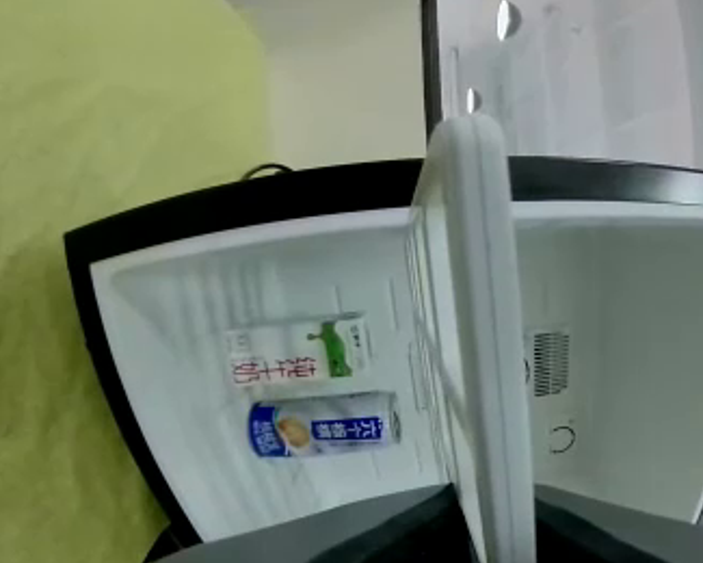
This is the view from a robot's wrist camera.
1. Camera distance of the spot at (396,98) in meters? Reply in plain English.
The spot at (396,98) sits 0.484 meters from the camera.
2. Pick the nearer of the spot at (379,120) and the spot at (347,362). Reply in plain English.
From the camera's viewpoint, the closer of the spot at (379,120) and the spot at (347,362) is the spot at (347,362).
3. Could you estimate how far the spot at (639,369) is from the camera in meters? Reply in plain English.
From where the picture was taken, the spot at (639,369) is about 0.234 meters away.
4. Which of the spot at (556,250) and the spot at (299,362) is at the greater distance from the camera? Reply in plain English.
For the spot at (556,250) versus the spot at (299,362), the deeper object is the spot at (556,250).
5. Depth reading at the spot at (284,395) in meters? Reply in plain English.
The spot at (284,395) appears at a camera distance of 0.290 meters.
